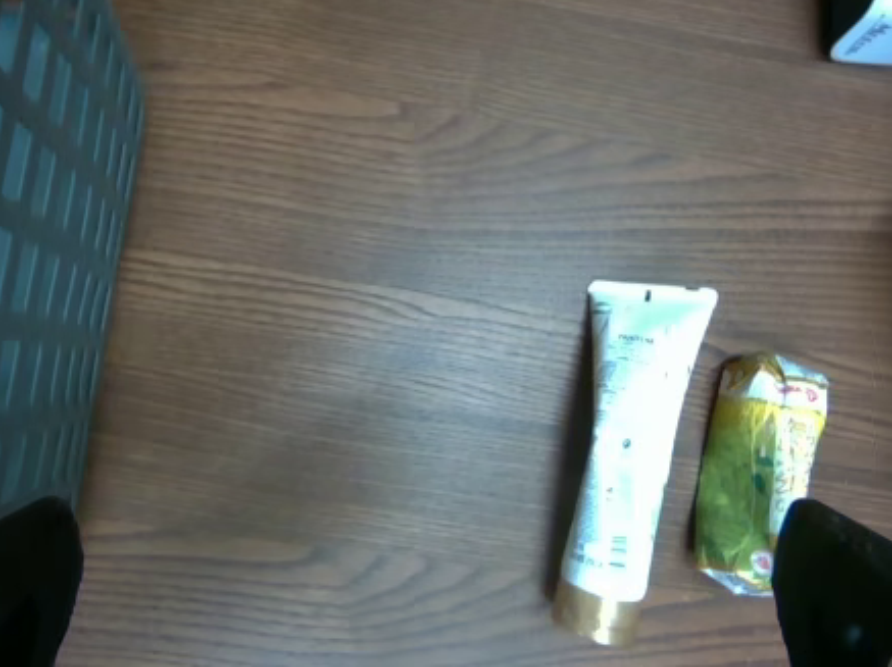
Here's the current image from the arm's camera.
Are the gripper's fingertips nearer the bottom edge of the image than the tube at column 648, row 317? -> yes
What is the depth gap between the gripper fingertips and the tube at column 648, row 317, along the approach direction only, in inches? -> 11.2
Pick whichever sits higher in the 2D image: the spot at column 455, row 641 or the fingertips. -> the fingertips
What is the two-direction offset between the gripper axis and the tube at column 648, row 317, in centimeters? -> 13.9 right / 11.2 down
